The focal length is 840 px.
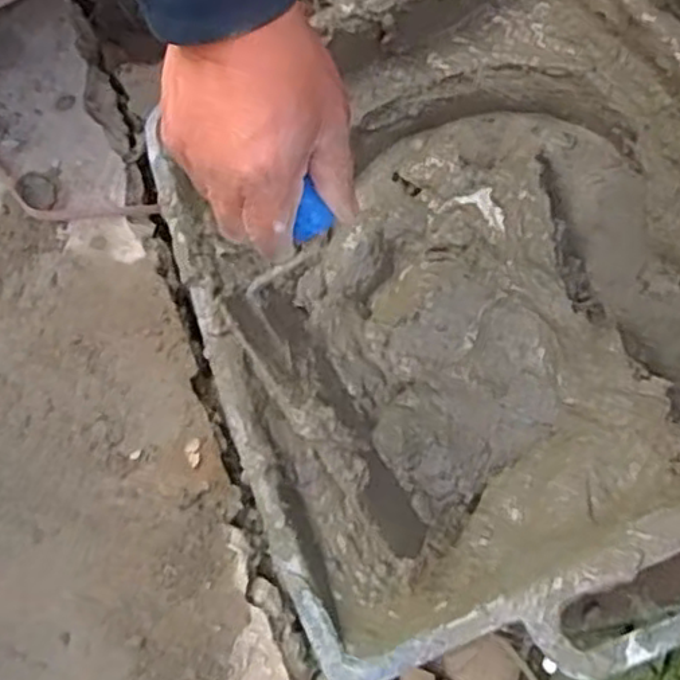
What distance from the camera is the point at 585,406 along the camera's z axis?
0.494 metres

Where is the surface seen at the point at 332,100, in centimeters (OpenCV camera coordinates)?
(-0.3, -11.9, 40.5)

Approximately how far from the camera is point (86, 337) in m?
0.582

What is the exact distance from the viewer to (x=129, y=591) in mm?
532

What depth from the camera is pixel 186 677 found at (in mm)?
513

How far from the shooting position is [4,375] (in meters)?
0.578

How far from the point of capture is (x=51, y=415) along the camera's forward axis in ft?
1.865

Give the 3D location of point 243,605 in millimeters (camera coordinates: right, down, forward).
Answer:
(-56, 156, 521)

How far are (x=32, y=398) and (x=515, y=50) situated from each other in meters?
0.410

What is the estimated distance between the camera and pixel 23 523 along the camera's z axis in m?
0.549

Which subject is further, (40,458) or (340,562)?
(40,458)

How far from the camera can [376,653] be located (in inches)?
17.53

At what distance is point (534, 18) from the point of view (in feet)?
1.900

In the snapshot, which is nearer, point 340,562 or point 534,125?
point 340,562

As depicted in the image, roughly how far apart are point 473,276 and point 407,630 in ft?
0.762

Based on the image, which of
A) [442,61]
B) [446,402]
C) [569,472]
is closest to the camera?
[569,472]

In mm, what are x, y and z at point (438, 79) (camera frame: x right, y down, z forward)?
(73, -192, 600)

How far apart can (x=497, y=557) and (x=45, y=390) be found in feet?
1.026

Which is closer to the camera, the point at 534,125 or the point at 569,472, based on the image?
the point at 569,472

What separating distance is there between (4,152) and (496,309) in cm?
37.7

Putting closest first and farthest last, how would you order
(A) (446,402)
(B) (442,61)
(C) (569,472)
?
(C) (569,472)
(A) (446,402)
(B) (442,61)

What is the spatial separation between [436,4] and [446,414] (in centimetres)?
30.4

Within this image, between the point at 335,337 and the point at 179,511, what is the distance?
147 mm
